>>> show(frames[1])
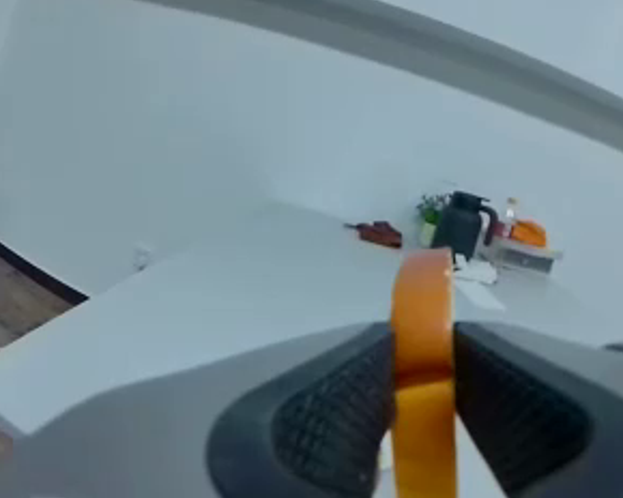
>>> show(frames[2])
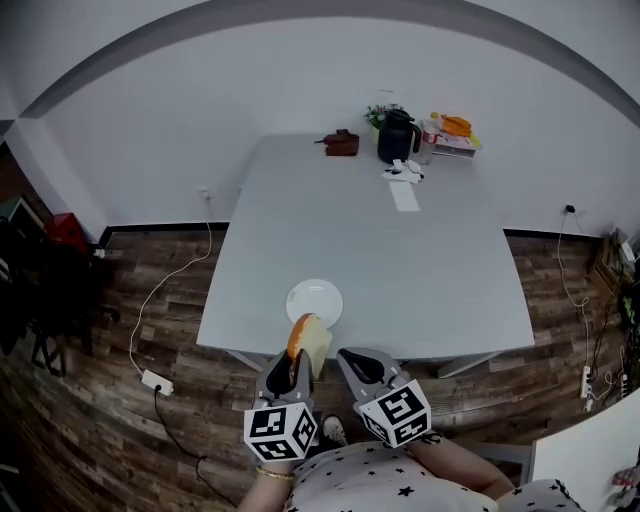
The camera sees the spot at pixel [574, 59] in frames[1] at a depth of 68 cm.
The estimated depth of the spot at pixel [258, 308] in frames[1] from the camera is 48 cm.
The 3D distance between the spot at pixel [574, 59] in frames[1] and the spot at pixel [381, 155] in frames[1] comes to 74 cm.
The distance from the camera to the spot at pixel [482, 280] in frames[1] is 74 cm.
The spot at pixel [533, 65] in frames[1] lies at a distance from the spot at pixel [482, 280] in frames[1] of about 73 cm.
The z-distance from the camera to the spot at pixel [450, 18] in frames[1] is 72 cm.
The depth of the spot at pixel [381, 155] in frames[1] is 101 cm.
